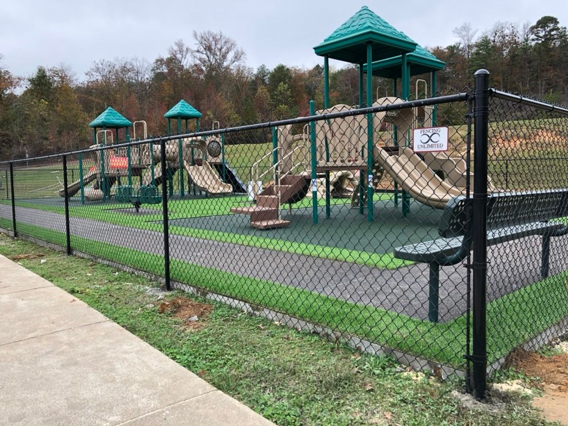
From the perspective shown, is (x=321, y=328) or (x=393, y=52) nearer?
(x=321, y=328)

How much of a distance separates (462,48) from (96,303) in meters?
56.4

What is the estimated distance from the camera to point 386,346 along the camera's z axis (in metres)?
2.84

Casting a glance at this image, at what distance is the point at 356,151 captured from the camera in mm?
8586

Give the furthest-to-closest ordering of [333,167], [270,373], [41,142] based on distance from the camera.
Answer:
[41,142]
[333,167]
[270,373]

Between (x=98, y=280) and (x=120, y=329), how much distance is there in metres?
1.85

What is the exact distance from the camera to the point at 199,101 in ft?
158

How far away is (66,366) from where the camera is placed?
2822 mm

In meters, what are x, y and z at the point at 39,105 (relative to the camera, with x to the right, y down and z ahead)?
(-27.47, -12.13, 48.75)

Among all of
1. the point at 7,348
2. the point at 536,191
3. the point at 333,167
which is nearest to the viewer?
the point at 7,348

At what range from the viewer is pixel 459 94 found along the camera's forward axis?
2.25 meters

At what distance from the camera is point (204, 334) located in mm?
3338

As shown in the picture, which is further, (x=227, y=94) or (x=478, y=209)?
(x=227, y=94)

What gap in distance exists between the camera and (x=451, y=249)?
3.29 meters

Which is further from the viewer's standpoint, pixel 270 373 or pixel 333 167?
pixel 333 167

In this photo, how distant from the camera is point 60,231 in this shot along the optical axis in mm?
8602

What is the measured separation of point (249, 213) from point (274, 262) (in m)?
3.50

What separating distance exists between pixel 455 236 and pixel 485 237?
78cm

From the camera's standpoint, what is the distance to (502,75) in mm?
44875

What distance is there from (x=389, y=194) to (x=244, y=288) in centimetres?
1349

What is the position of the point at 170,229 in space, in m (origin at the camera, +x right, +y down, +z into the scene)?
(-2.33, 0.35, 8.92)

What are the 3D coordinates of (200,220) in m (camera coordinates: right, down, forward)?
(-1.97, 0.18, 10.23)

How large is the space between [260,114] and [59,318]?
50.2 m
